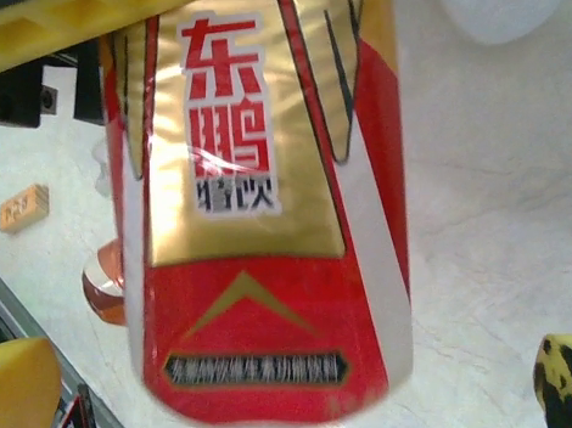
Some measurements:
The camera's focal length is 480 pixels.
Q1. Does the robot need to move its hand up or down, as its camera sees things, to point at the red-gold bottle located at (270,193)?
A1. up

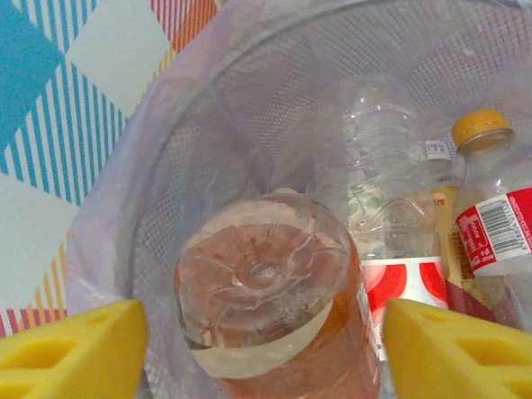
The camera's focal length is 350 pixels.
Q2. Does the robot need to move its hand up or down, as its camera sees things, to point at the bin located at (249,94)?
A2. up

